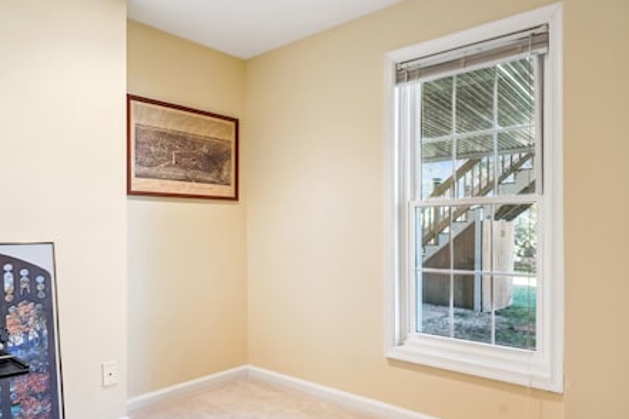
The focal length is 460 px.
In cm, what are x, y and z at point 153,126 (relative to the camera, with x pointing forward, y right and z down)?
(330, -109, -57)

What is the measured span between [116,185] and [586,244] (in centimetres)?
255

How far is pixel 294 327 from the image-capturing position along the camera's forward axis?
137 inches

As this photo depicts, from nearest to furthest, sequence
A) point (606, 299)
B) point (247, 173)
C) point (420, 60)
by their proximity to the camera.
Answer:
1. point (606, 299)
2. point (420, 60)
3. point (247, 173)

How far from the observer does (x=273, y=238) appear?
3677 millimetres

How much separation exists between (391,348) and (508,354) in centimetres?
72

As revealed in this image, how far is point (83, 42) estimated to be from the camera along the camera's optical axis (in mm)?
2722

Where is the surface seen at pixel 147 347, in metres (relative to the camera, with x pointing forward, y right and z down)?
(3.27, -1.14, 0.96)

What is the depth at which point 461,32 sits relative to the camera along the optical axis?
8.53 feet

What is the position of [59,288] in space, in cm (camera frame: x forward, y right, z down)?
(258, -136, 43)

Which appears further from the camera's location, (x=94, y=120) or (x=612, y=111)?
(x=94, y=120)

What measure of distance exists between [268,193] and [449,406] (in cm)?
205

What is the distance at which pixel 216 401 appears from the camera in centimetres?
327

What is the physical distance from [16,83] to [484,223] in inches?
101

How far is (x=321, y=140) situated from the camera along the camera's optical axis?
3340mm

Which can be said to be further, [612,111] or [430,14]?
[430,14]

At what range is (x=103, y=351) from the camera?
2.74 metres

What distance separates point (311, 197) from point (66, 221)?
1.54 metres

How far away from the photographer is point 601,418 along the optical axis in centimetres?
196

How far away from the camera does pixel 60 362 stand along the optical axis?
8.38ft

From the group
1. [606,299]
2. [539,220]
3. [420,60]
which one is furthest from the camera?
[420,60]

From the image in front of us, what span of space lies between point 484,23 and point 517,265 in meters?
1.34

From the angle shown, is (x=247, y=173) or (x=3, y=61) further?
(x=247, y=173)
